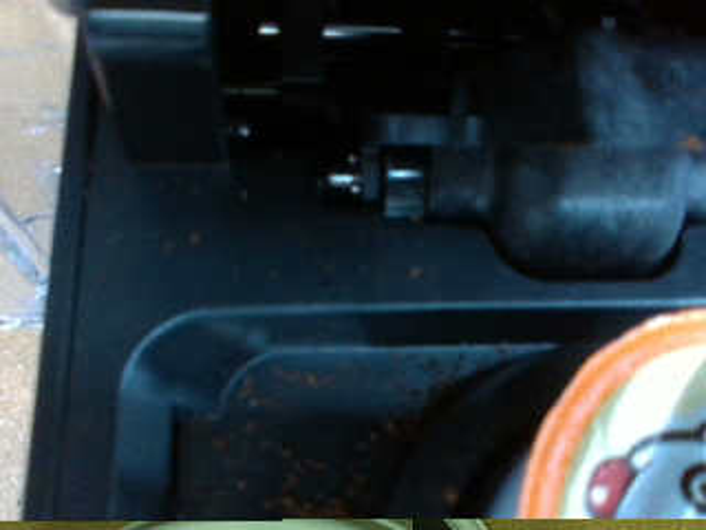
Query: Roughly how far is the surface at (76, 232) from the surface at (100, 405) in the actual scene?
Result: 1.9 cm.
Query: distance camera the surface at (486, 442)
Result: 7.0 cm.
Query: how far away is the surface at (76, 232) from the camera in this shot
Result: 7.2 cm.
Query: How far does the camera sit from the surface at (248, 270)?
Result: 7.3 cm.
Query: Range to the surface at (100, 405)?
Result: 6.6 cm.
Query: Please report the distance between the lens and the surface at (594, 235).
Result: 7.6 cm.
